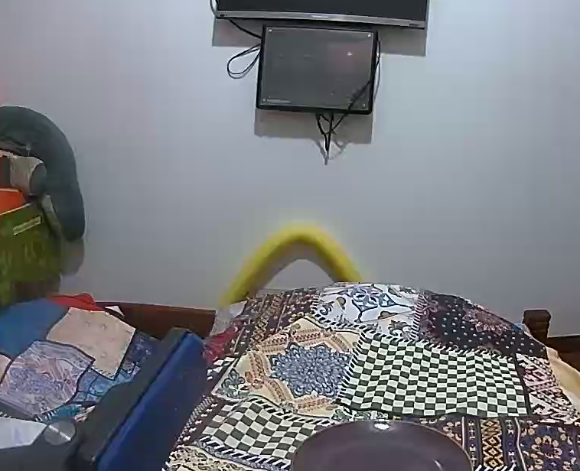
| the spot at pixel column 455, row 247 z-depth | 1.69 m |
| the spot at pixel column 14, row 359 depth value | 0.89 m |
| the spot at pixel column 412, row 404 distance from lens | 0.62 m |
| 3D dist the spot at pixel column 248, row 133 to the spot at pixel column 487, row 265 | 1.03 m |
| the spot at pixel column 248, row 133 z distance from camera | 1.65 m |
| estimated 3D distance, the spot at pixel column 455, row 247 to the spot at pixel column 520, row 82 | 0.67 m |
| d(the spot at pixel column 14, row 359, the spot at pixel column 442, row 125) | 1.50 m |
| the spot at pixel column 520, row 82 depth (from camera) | 1.50 m |
